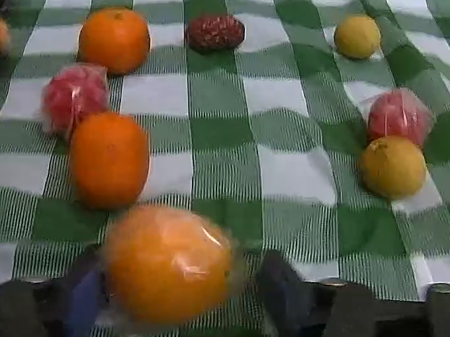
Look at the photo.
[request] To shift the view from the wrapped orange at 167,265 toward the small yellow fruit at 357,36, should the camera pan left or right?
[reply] right
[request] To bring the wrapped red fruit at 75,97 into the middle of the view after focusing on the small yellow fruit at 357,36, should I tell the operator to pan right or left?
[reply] left
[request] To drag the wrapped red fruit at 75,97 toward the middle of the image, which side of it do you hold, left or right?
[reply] right
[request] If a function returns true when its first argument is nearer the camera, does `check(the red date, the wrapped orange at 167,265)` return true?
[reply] no
